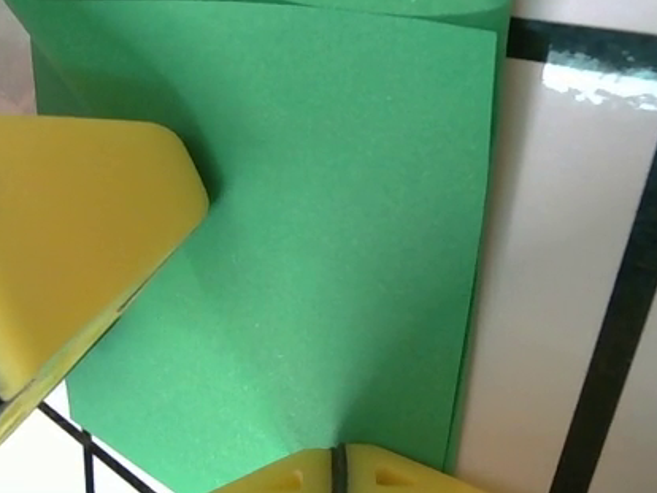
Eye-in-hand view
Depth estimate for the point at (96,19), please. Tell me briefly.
10.2cm from the camera.
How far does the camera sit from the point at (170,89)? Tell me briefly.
Looks like 9.6cm.
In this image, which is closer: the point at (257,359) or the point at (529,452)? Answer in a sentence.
The point at (529,452) is nearer the lens.
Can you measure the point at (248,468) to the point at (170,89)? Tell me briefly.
Somewhere around 6.5cm.
